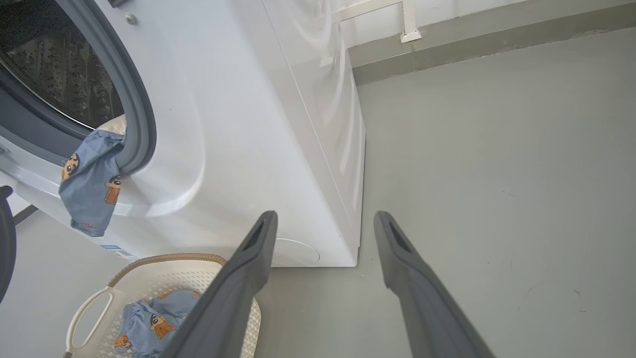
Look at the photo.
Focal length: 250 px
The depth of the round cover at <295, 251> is 410 millimeters.
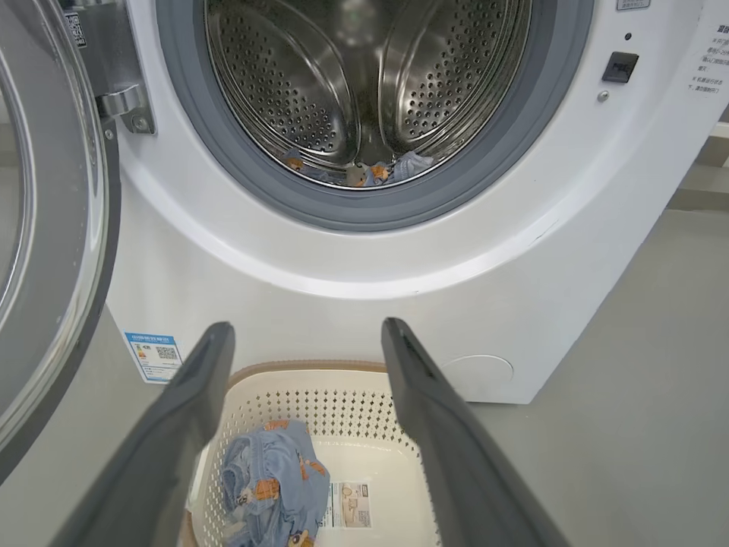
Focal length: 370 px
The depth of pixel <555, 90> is 318 millimeters.
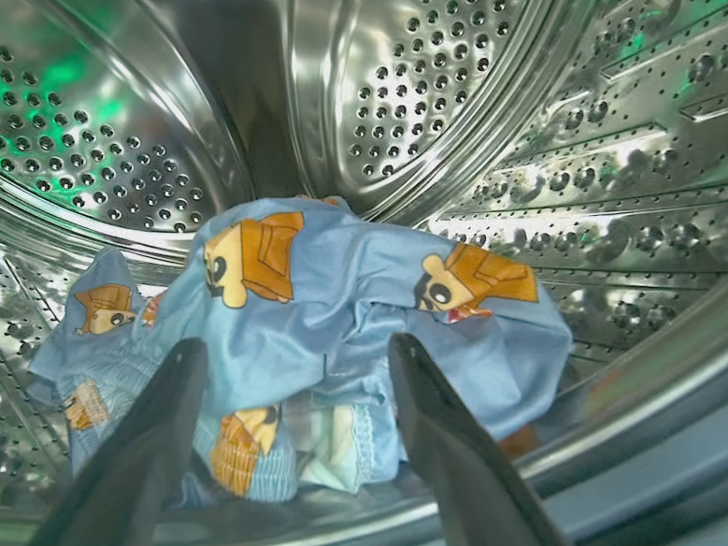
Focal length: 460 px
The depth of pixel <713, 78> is 256 millimeters.
